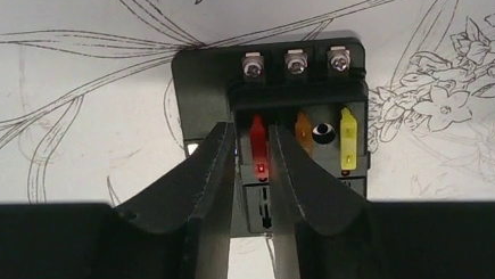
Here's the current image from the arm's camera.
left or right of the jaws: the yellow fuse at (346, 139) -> Right
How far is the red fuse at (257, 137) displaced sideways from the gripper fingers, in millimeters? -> 7 mm to the right
